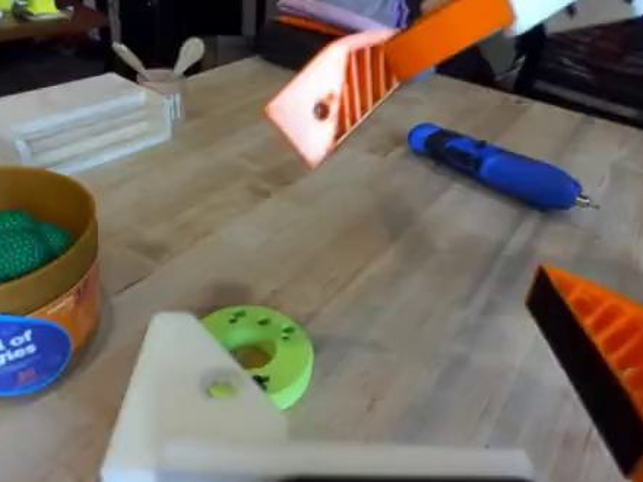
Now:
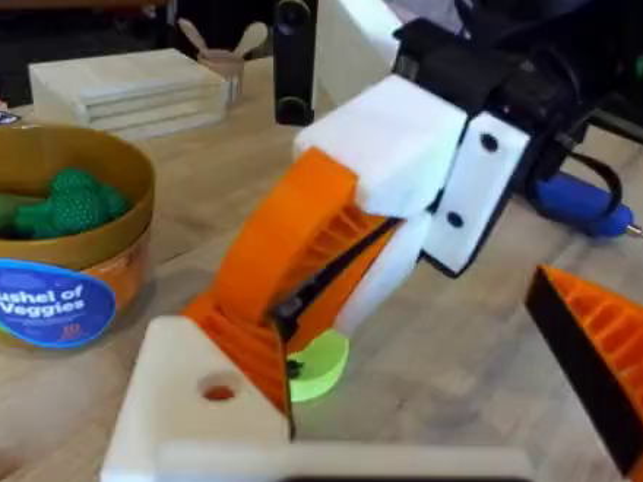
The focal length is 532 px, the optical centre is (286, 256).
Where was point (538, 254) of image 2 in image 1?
[495, 235]
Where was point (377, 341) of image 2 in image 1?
[343, 343]
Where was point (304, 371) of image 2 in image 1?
[270, 384]
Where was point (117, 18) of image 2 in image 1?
[62, 45]
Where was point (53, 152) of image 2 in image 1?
out of view
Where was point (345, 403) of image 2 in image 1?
[316, 411]
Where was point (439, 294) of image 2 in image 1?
[401, 288]
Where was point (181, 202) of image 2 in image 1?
[134, 227]
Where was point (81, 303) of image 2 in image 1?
[32, 347]
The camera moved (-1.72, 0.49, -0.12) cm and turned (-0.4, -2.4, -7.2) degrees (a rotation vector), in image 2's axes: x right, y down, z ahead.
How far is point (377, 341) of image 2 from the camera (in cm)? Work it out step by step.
Match in image 1: (343, 343)
Lens distortion: small
Corrected for the turn = (343, 343) rotated by (0.4, 2.4, 7.2) degrees = (354, 348)
Parallax in x = 354 - 377 = -23 px
Pixels from centre = 354 - 286 = 68 px
Depth = (focal length * move right - pixels from centre * move ahead) / parallax = (532 * (-1.72) - 68 * (-0.12)) / (-23) = (-915.04 - (-8.16)) / (-23) = -906.88 / (-23) = 39.4 cm
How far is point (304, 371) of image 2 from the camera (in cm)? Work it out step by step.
Match in image 1: (270, 384)
Lens distortion: small
Corrected for the turn = (270, 384) rotated by (0.4, 2.4, 7.2) degrees = (277, 378)
Parallax in x = 277 - 304 = -27 px
Pixels from centre = 277 - 286 = -9 px
Depth = (focal length * move right - pixels from centre * move ahead) / parallax = (532 * (-1.72) - (-9) * (-0.12)) / (-27) = (-915.04 - 1.08) / (-27) = -916.12 / (-27) = 33.9 cm
